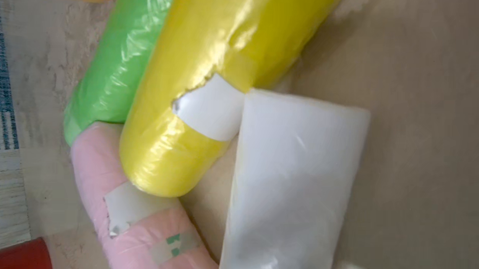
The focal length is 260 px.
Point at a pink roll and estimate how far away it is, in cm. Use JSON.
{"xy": [157, 254], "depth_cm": 13.5}
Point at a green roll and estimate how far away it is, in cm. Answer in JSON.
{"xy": [103, 94], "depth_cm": 15.5}
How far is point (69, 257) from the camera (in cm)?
34.7
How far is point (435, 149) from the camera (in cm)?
8.9
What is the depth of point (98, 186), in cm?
15.3
